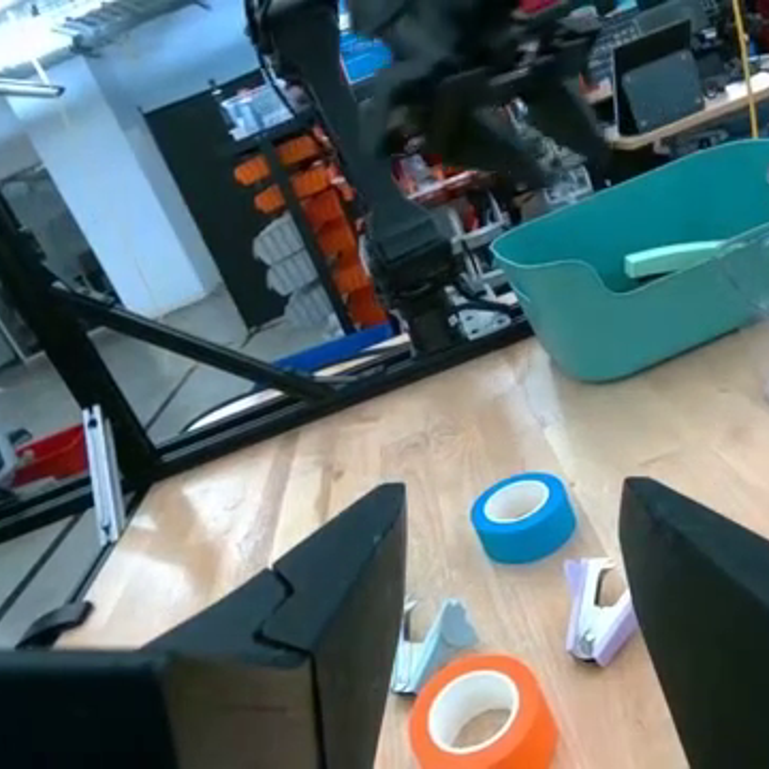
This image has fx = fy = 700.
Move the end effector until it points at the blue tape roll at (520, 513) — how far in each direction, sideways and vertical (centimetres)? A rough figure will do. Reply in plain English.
The offset is 4 cm right and 18 cm down.

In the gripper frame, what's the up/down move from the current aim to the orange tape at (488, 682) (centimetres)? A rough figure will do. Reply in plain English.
Move 18 cm down.

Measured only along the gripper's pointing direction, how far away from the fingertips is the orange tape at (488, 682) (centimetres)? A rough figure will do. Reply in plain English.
16 cm along the approach axis.

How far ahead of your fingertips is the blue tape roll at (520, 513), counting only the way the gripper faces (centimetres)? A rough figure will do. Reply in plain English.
About 30 cm, forward only.

